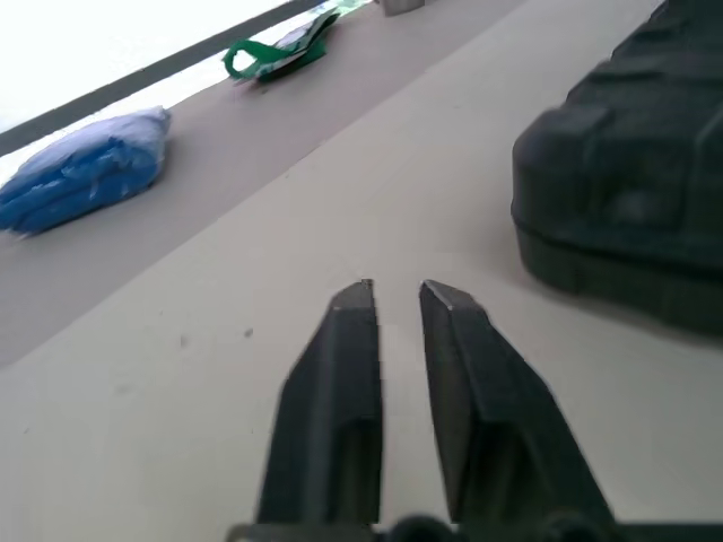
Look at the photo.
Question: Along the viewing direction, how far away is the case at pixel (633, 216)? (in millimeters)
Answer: about 133 mm

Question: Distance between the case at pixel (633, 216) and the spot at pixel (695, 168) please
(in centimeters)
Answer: about 2.0 cm

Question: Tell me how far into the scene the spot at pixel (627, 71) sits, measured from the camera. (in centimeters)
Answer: about 16.0 cm

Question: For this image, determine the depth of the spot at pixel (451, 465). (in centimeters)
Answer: about 7.2 cm

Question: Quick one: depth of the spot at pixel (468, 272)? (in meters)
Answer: about 0.179 m

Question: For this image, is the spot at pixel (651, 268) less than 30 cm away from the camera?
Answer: yep

